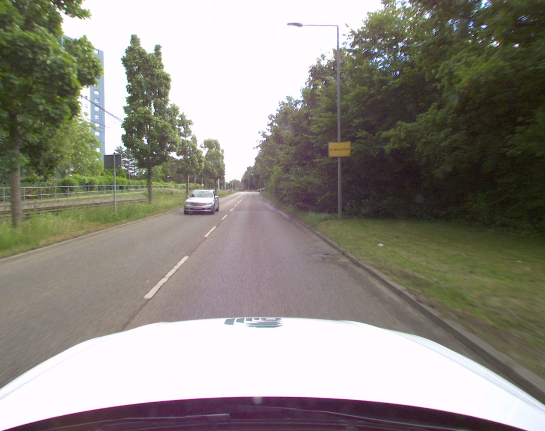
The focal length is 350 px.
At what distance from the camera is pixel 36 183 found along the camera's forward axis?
3057cm

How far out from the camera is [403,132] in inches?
404

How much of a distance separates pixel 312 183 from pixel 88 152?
69.8 m

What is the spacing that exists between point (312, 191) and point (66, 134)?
28.8 metres

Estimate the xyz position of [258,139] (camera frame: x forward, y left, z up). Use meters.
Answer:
(56.34, 2.53, 12.35)

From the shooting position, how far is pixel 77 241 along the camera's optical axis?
9687 millimetres

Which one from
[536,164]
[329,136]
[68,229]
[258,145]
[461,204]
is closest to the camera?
[536,164]

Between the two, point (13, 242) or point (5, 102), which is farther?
point (5, 102)

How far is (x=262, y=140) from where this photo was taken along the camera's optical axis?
5670 centimetres

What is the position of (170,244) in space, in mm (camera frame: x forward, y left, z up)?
(9350, 2795, -769)

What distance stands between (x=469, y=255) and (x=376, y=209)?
8356 millimetres

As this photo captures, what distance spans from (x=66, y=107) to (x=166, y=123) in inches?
472

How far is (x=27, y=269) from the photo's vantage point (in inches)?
252

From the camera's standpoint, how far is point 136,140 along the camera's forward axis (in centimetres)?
2006

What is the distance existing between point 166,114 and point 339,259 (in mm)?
19081

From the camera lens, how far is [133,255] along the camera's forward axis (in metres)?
7.71

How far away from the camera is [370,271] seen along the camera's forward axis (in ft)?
20.5

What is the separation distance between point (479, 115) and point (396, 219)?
17.3 ft

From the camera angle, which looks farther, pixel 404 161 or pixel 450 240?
pixel 404 161

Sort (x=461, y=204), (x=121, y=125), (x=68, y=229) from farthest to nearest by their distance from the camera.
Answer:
(x=121, y=125) → (x=461, y=204) → (x=68, y=229)

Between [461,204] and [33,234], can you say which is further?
[461,204]

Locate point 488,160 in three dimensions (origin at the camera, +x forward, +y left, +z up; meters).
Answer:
(10.96, -6.49, 1.68)

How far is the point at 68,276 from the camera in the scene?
5843 mm
